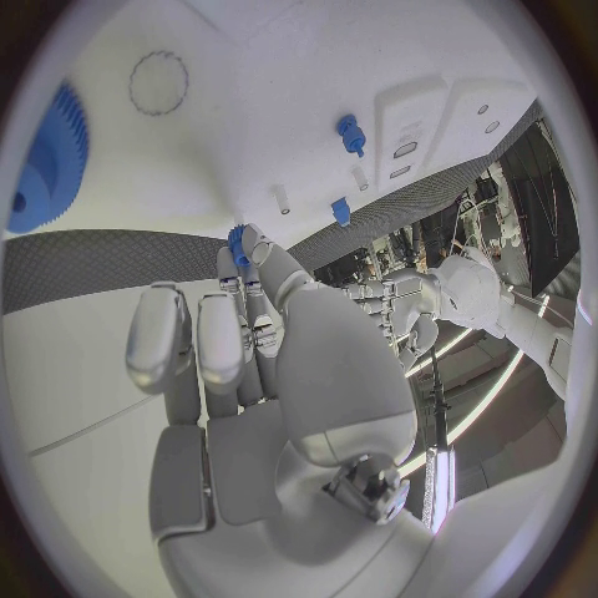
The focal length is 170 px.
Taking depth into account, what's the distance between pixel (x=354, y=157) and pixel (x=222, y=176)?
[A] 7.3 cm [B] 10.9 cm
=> [B]
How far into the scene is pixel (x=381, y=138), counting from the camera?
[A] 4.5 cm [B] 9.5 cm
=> [B]
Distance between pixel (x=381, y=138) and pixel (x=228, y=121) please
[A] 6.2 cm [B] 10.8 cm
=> [B]
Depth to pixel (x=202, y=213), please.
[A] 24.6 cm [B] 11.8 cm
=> [B]
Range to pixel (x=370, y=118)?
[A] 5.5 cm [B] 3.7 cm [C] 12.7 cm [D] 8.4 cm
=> [D]
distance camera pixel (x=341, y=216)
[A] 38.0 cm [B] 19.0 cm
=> [B]
